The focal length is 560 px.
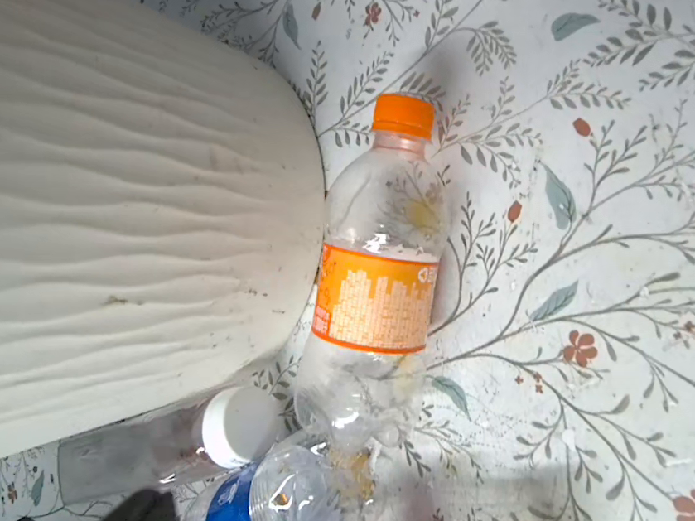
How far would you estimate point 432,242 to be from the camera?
26.7cm

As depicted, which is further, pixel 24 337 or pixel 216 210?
pixel 216 210

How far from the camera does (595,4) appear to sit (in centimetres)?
23.9

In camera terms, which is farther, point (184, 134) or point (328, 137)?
point (328, 137)

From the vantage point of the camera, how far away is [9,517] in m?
0.61

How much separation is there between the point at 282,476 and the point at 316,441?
0.076 feet

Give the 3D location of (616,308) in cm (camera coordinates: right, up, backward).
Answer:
(12.1, -2.0, -23.5)

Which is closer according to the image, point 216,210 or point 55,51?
point 55,51

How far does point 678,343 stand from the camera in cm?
21.8

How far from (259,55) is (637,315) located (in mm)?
294

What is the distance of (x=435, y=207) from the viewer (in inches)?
11.68

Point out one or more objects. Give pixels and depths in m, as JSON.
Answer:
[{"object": "orange bottle", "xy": [377, 278], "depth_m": 0.257}]

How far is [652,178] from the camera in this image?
8.80 inches

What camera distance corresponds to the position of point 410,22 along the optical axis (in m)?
0.31

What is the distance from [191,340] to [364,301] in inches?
3.76

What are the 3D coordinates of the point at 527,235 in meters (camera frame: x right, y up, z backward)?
(0.089, 0.012, -0.263)

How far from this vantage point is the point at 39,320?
0.778 ft

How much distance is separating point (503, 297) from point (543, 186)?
0.06 meters
